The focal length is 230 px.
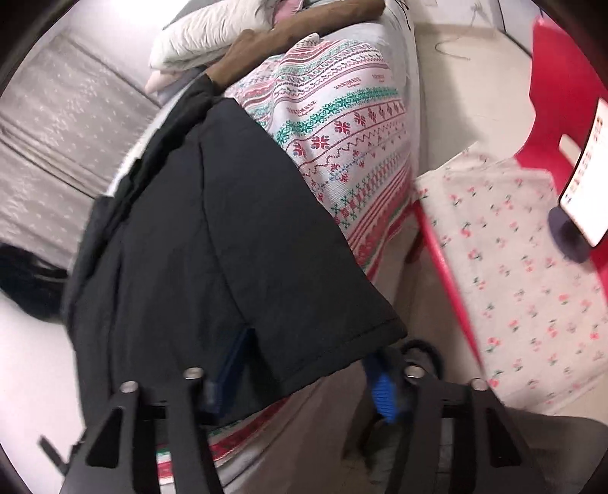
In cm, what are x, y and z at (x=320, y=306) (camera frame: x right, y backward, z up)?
(0.6, -10.4, -1.8)

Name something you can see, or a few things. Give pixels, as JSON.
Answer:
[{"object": "flowered cloth", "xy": [513, 266]}, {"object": "stand", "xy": [569, 239]}, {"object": "red plastic chair", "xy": [551, 76]}]

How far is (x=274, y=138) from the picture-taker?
0.169 m

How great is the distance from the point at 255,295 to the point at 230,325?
0.025 m

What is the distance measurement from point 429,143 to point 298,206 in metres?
0.680

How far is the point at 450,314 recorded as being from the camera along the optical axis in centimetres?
45.2

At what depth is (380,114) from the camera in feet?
0.658

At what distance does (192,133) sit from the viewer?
279mm

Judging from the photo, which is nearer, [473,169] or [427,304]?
[473,169]

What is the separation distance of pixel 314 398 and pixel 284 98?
278 mm

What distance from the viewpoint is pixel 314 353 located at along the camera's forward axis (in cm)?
9.6

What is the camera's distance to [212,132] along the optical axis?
22.7cm

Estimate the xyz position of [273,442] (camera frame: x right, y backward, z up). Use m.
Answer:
(-0.024, -0.133, -0.128)

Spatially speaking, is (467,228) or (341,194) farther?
(467,228)

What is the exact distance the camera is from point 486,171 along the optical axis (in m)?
0.201

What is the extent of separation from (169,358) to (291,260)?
0.114 metres

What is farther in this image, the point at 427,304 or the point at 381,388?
the point at 427,304

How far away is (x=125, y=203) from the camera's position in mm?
331
